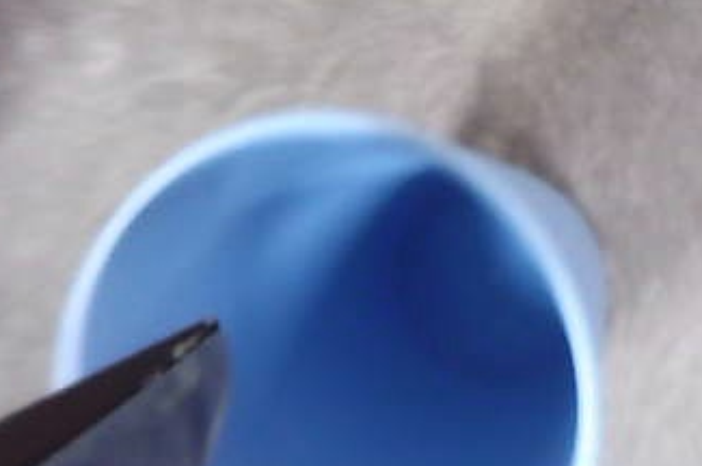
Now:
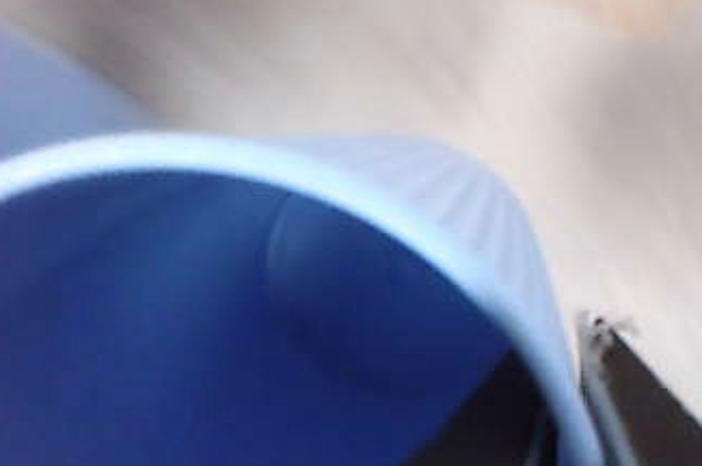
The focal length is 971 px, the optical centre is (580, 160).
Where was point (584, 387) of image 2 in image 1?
on the gripper
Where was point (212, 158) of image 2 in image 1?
moved
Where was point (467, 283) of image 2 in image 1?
moved
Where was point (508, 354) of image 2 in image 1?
on the gripper
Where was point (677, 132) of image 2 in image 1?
out of view
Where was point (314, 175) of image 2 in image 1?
moved
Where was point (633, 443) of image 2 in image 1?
on the gripper
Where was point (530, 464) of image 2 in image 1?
on the gripper
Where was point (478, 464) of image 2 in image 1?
on the gripper
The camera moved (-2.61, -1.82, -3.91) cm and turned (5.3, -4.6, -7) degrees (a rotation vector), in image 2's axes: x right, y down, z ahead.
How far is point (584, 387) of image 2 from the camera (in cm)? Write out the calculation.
In image 1: it moves with the camera, so can't triangulate
Estimated depth ≈ 11.3 cm
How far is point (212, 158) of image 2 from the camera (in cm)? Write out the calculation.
In image 1: it moved, so can't triangulate
Estimated depth ≈ 11.2 cm
